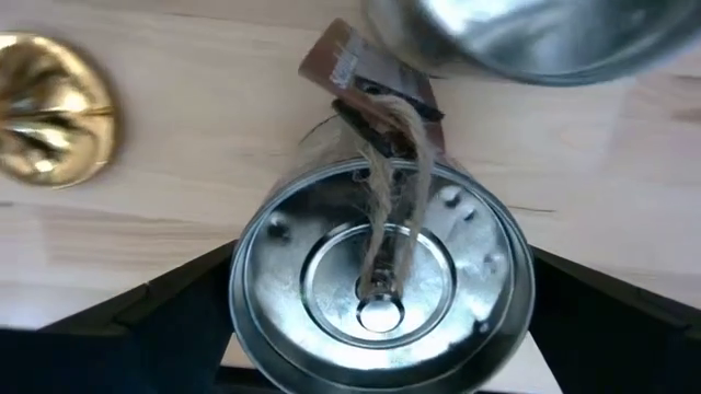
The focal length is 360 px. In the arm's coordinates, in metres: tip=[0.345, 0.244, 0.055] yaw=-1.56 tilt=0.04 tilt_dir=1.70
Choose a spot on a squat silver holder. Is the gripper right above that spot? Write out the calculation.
Squat silver holder: at (378, 296)
Spot straight below the gripper: (382, 255)
Gap right in the picture ≈ -0.002 m
Gap up in the picture ≈ 0.002 m
Picture right, in the arm's axes = (cos(yaw), sin(yaw)) = (cos(-1.56), sin(-1.56)) = (0.011, -1.000)
Picture up, in the arm's axes = (-sin(yaw), cos(yaw)) = (1.000, 0.011)
Move = gap right * picture right + gap up * picture up = -0.002 * (0.011, -1.000) + 0.002 * (1.000, 0.011) = (0.002, 0.002) m
Target = tip + move = (0.345, 0.244) + (0.002, 0.002) = (0.347, 0.246) m
Distance to move = sqrt(0.002^2 + 0.002^2) = 0.003 m
Lined up (within 0.02 m)? 0.003 < 0.02, so yes
